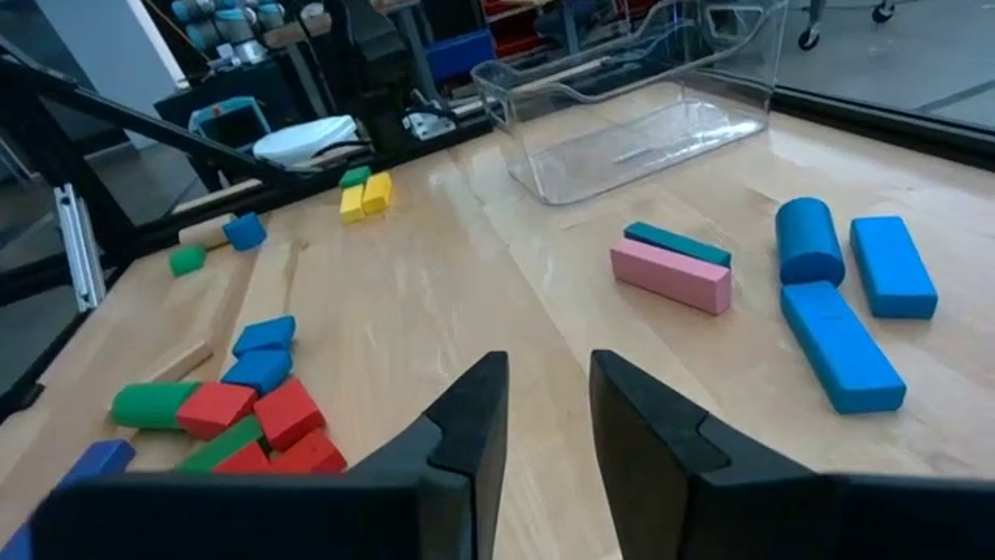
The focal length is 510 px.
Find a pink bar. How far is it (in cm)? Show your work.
Position in the image: (678, 277)
Opposite edges: (611, 258), (729, 293)
Size in pixels = √((729 - 611)² + (293 - 258)²) = 123 px
True size ≈ 7.5 cm
Depth = focal length × true size / size in pixels = 510 × 7.5 / 123 = 31.1 cm
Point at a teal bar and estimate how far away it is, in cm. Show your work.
Position in the image: (647, 234)
Opposite edges: (627, 228), (730, 258)
Size in pixels = √((730 - 627)² + (258 - 228)²) = 107 px
True size ≈ 6.9 cm
Depth = focal length × true size / size in pixels = 510 × 6.9 / 107 = 32.9 cm
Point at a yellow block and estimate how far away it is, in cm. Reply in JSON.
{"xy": [378, 184], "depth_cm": 57.0}
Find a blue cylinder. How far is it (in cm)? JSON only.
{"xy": [810, 257], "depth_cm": 26.4}
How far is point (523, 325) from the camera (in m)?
0.323
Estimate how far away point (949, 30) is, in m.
2.850
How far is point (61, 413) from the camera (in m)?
0.379
